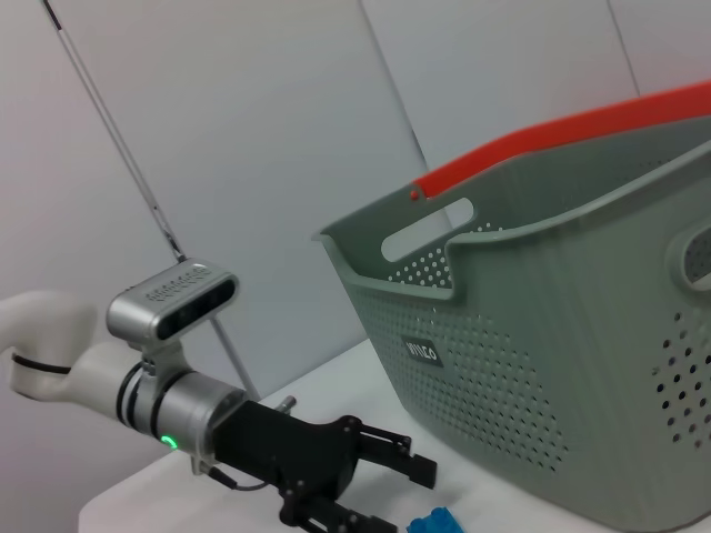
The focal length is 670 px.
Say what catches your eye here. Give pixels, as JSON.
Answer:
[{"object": "blue block", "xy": [437, 522]}]

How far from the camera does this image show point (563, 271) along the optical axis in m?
0.323

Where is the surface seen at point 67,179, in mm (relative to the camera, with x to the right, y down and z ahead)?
(-346, -104, 796)

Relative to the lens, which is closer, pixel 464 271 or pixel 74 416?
pixel 464 271

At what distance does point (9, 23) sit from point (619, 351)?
738 mm

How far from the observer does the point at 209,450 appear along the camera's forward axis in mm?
487

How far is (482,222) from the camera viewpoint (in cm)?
69.9

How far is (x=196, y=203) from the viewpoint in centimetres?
84.5

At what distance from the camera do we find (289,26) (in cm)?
85.5

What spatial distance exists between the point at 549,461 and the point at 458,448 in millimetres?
136

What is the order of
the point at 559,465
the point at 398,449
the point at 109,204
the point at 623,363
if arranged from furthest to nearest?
the point at 109,204 > the point at 398,449 > the point at 559,465 > the point at 623,363

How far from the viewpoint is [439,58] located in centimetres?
80.6

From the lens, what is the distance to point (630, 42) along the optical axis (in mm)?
569

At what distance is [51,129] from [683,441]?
28.49 inches

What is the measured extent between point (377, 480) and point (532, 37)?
1.462 feet

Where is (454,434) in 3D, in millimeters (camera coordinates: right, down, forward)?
(72, 130, 526)

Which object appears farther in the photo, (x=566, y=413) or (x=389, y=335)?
(x=389, y=335)

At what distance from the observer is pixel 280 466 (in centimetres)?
45.3
